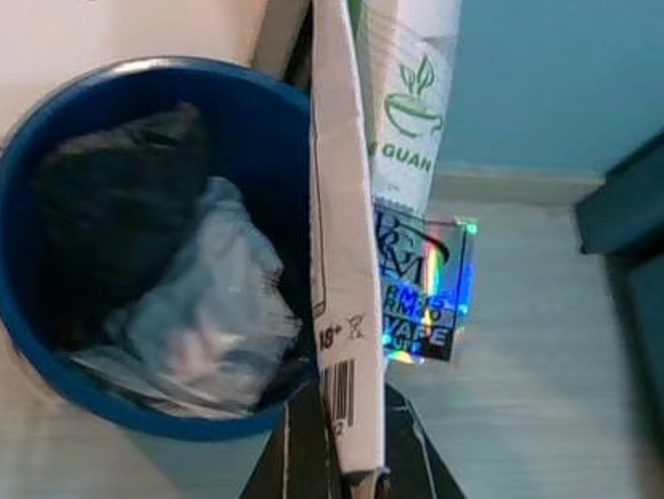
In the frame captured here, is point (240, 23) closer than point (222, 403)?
No

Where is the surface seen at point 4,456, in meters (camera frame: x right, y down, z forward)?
(-0.332, 0.209, 0.629)

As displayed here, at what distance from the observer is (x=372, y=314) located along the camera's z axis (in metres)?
0.082

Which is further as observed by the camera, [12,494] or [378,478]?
[12,494]

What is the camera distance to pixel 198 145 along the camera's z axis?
0.524m

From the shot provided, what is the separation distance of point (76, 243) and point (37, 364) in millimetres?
147

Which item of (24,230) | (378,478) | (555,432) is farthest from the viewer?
(555,432)

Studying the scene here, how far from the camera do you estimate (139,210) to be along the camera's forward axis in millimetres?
532

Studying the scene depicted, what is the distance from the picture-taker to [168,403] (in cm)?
56.3

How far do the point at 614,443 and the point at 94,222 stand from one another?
70.1 centimetres

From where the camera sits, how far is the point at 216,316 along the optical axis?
577mm

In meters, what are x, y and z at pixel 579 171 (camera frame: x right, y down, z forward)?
(0.341, -0.106, 0.933)

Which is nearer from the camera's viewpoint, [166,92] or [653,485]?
[166,92]

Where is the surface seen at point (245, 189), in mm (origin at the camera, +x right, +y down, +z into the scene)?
(-88, -60, 659)

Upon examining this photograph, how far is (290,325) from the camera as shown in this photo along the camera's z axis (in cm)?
60.9

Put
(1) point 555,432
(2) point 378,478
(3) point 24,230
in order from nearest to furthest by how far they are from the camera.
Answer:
(2) point 378,478 → (3) point 24,230 → (1) point 555,432

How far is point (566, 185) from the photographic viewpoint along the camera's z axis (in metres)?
0.942

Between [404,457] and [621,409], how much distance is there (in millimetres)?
894

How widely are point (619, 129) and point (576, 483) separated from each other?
0.455 m

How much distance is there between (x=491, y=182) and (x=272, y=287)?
1.411ft

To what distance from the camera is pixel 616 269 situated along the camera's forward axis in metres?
0.940

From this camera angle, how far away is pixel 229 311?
58.0 cm

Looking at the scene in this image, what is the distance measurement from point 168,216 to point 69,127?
106 millimetres
